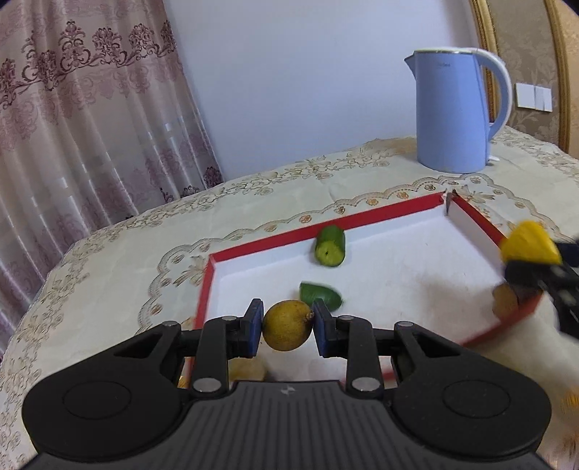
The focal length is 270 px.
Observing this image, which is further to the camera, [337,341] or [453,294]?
[453,294]

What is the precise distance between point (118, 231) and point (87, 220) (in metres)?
0.33

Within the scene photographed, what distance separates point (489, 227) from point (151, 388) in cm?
31.9

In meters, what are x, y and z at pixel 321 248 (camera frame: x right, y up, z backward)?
(0.037, -0.009, -0.288)

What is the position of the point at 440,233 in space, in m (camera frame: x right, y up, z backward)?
(0.187, 0.008, -0.292)

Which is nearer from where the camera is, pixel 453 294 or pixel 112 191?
pixel 453 294

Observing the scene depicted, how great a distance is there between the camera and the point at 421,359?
0.07 metres

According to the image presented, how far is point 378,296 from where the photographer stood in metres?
0.25

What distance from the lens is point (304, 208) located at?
0.43 m

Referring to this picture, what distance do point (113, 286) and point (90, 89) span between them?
0.76m

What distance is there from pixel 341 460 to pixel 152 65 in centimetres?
132.3

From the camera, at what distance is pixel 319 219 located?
15.10 inches

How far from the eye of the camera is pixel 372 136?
3.645 feet

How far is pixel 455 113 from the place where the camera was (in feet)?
1.20

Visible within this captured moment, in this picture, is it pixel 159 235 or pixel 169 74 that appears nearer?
pixel 159 235

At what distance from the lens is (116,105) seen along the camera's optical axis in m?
0.76

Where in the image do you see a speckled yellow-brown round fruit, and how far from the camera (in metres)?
[288, 326], 0.129 metres

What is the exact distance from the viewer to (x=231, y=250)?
317 mm
